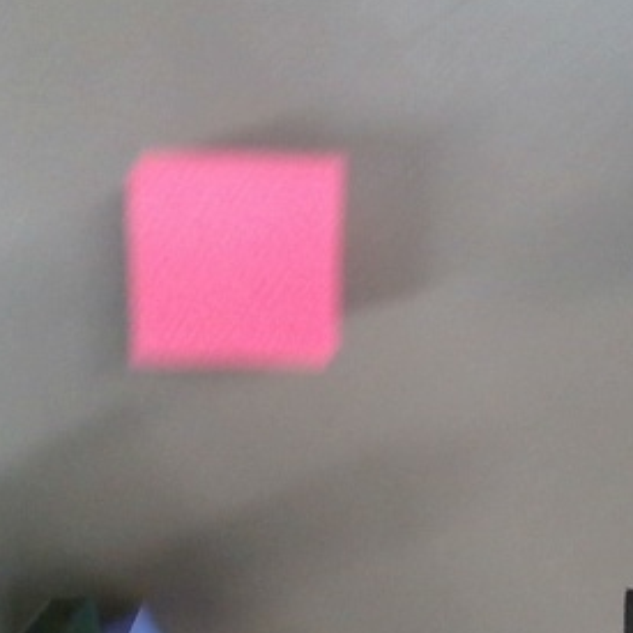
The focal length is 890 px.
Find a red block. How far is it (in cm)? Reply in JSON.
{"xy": [235, 233], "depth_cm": 26.5}
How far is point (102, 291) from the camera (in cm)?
32.2
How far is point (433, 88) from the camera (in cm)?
32.0
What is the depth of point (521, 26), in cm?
31.8
